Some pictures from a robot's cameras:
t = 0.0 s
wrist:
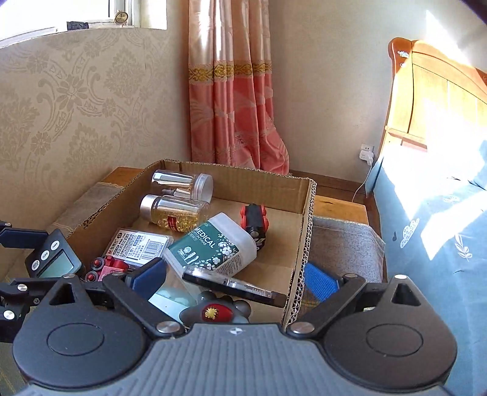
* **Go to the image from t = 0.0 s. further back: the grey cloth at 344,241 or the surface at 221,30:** The surface at 221,30
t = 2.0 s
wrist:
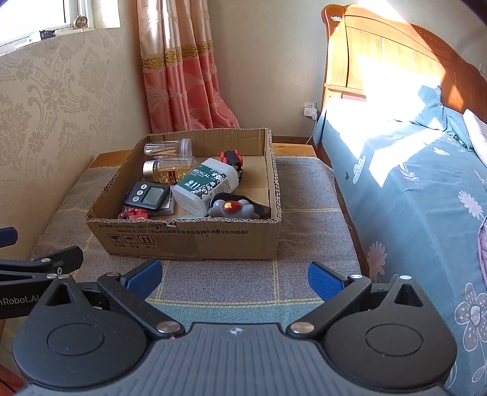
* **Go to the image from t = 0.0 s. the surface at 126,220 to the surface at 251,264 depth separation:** 4 cm
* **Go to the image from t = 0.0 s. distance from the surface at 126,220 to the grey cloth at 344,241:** 32 cm
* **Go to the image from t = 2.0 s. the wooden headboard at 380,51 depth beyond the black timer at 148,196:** 57 cm
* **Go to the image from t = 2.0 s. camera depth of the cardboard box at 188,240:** 27 cm
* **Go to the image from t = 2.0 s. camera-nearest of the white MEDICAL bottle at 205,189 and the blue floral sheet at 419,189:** The white MEDICAL bottle
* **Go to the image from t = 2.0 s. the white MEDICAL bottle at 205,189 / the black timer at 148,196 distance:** 10 cm
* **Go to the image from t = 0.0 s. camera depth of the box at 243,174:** 34 cm
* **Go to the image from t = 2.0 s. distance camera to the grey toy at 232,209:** 25 cm
